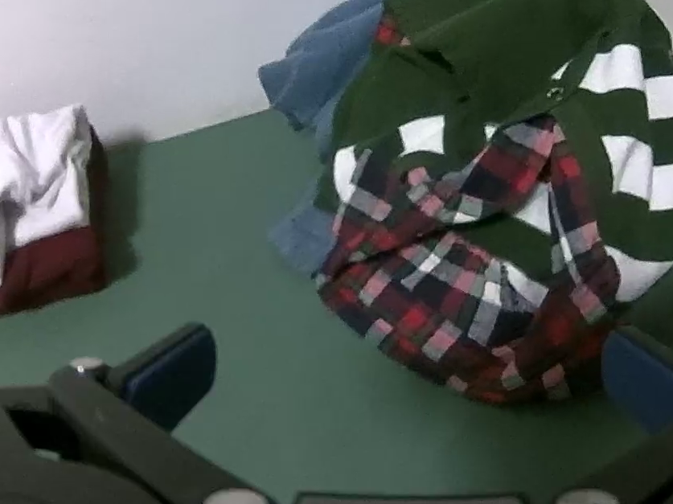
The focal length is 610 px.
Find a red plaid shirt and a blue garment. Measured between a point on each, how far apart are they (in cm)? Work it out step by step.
Red plaid shirt: at (461, 295), depth: about 36.4 cm
Blue garment: at (317, 60), depth: about 50.7 cm
Gap in the image plane: about 20.9 cm
Depth gap = 50.7 - 36.4 = 14.3 cm
Straight-line distance = sqrt(gap in the image plane^2 + depth gap^2) = sqrt(20.9^2 + 14.3^2) = 25.3 cm
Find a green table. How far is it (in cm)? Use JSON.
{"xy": [203, 213], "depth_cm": 49.8}
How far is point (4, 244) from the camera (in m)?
0.39
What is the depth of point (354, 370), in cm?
36.7
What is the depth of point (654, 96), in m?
0.36
